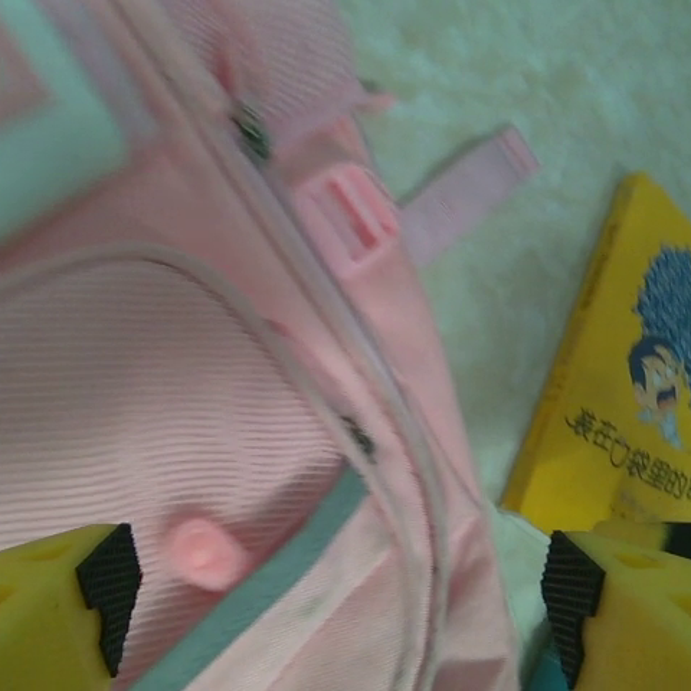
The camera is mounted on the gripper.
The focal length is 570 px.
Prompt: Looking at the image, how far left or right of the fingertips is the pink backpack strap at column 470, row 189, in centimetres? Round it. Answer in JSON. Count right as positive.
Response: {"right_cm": 6}

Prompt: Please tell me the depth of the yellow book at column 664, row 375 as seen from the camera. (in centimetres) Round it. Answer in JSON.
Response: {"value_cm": 31}

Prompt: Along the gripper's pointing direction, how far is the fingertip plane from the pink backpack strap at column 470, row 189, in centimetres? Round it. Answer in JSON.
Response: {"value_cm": 21}

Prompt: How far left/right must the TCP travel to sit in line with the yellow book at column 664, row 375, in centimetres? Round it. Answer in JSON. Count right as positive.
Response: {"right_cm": 18}

